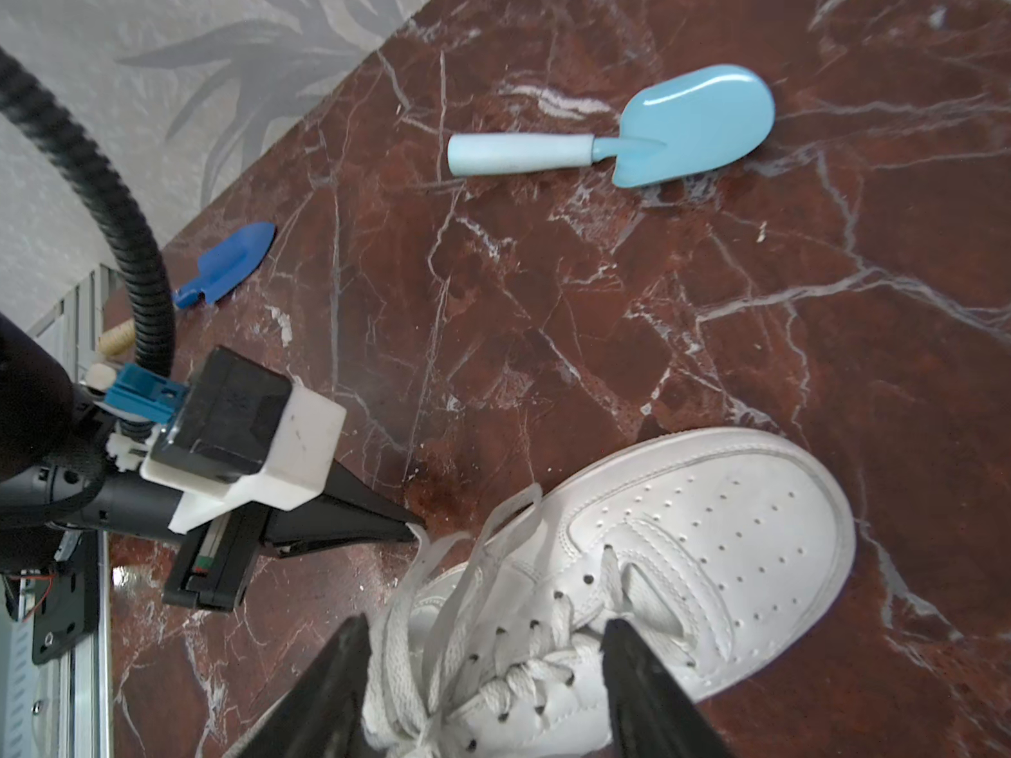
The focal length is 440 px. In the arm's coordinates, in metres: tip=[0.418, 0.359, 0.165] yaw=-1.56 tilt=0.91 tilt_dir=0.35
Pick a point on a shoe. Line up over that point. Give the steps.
Shoe: at (695, 537)
Where the gripper would land: (559, 610)
Offset right in the image ≈ 0.050 m
Offset up in the image ≈ 0.022 m
Image right, in the arm's axes = (cos(yaw), sin(yaw)) = (cos(-1.56), sin(-1.56)) = (0.011, -1.000)
Image up, in the arm's axes = (-sin(yaw), cos(yaw)) = (1.000, 0.011)
Move = offset right · image right + offset up · image up = 0.050 · (0.011, -1.000) + 0.022 · (1.000, 0.011) = (0.023, -0.050) m
New position = tip + move = (0.418, 0.359) + (0.023, -0.050) = (0.441, 0.309) m
Distance to move = √(0.023² + (-0.050)²) = 0.055 m
Lined up before the move (within 0.02 m)? 0.055 ≥ 0.02, so no
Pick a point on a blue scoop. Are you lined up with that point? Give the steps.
Blue scoop: at (699, 119)
Where the gripper would land: (559, 610)
Offset right in the image ≈ 0.094 m
Offset up in the image ≈ 0.246 m
Image right, in the arm's axes = (cos(yaw), sin(yaw)) = (cos(-1.56), sin(-1.56)) = (0.011, -1.000)
Image up, in the arm's axes = (-sin(yaw), cos(yaw)) = (1.000, 0.011)
Move = offset right · image right + offset up · image up = 0.094 · (0.011, -1.000) + 0.246 · (1.000, 0.011) = (0.247, -0.091) m
New position = tip + move = (0.418, 0.359) + (0.247, -0.091) = (0.665, 0.268) m
Distance to move = √(0.247² + (-0.091)²) = 0.263 m
Lined up (within 0.02 m)? 0.263 ≥ 0.02, so no
